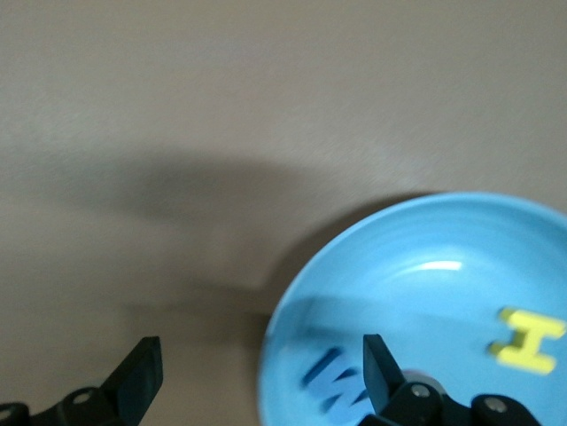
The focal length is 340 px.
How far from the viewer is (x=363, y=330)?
193mm

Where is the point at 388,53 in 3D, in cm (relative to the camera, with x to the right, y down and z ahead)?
(5.5, -8.6, 18.3)

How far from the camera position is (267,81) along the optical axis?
0.185 metres

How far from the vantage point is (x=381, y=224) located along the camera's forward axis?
173mm

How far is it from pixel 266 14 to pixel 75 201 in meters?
0.148

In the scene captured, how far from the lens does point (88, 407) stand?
0.322 feet

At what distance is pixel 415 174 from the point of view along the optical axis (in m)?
0.188

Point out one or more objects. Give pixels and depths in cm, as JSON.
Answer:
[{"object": "blue plate", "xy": [416, 276], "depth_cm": 18.9}]

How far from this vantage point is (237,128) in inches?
7.39

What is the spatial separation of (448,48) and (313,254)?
5.22 inches

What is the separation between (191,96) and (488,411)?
185mm

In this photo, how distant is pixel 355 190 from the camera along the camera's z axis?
0.620ft

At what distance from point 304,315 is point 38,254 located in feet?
0.513

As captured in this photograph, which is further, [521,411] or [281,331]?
[281,331]

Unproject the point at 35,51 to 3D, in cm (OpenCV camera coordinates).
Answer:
(-13.6, -8.9, 18.6)

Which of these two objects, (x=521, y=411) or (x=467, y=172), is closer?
(x=521, y=411)

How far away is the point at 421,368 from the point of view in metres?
0.194
